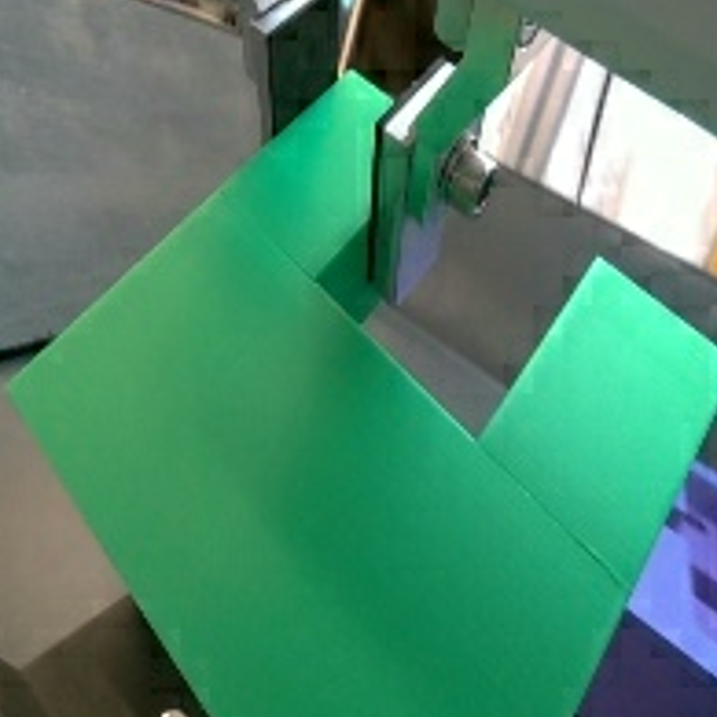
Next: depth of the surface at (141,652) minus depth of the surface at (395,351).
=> Approximately -13.1 inches.
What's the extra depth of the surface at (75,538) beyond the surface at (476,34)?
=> Approximately 5.3 inches.
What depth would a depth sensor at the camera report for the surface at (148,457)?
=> Approximately 4.1 inches.
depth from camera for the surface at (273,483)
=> Approximately 4.0 inches.
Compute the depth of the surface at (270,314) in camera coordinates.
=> Approximately 4.5 inches.
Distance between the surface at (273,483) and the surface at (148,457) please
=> Approximately 0.9 inches.
